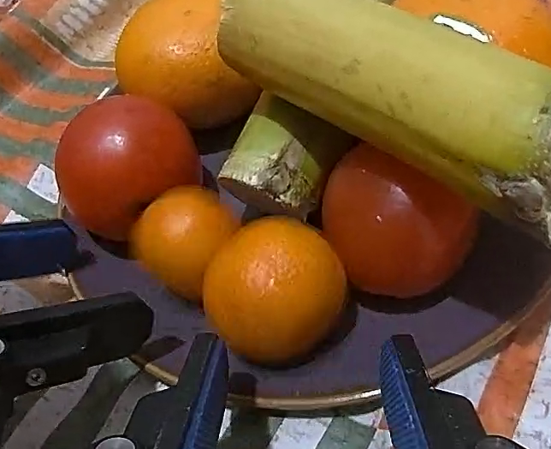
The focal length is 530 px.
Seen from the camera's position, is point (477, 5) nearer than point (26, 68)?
Yes

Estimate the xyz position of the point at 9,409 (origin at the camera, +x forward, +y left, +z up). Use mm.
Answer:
(94, 55, -38)

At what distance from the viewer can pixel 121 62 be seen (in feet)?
0.638

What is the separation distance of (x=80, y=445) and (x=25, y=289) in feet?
0.234

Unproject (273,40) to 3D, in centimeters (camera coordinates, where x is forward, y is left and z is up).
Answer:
(13.1, 0.1, 4.7)

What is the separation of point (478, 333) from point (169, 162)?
4.10 inches

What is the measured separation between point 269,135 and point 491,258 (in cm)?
7.4

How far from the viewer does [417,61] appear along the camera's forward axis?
0.104 meters

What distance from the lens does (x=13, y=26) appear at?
0.263 m

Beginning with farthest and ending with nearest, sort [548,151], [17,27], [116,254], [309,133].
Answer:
[17,27]
[116,254]
[309,133]
[548,151]

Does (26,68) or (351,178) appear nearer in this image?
(351,178)

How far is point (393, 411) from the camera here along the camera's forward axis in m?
0.100

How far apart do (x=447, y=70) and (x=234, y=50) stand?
0.218ft

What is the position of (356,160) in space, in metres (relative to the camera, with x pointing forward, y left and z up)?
(0.139, -0.021, 0.017)

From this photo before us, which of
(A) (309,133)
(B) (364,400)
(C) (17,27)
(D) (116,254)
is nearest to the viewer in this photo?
(B) (364,400)

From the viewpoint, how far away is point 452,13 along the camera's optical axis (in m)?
0.137

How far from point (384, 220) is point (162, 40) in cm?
11.0

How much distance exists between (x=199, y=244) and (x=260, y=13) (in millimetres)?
66

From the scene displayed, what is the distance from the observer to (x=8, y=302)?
18.3 cm

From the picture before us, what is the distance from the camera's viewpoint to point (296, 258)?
0.130 metres

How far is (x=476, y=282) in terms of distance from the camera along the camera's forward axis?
0.462 feet

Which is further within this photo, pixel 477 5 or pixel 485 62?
pixel 477 5

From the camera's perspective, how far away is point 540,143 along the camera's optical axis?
84 mm
